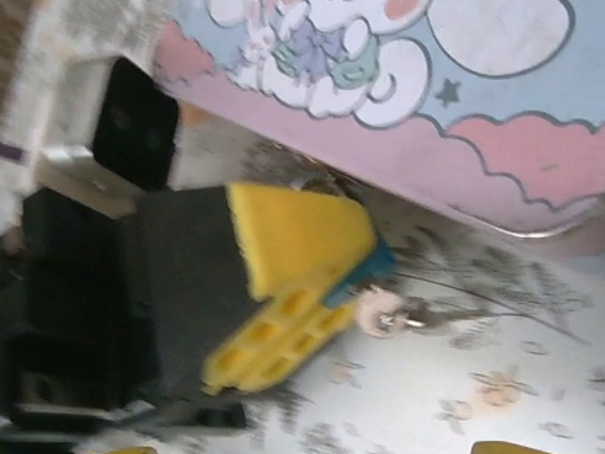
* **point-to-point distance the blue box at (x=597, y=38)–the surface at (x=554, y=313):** 9.0 cm
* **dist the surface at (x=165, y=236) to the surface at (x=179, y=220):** 0.6 cm
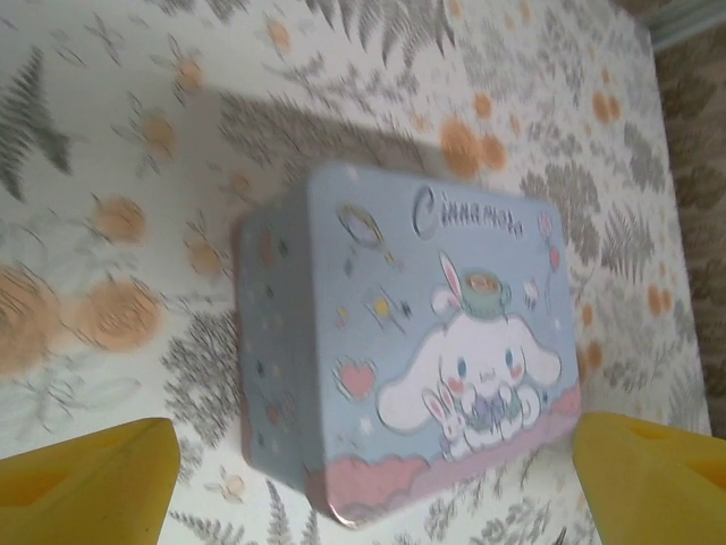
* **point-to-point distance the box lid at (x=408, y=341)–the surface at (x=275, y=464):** 7.2 cm
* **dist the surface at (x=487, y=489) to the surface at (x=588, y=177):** 33.2 cm
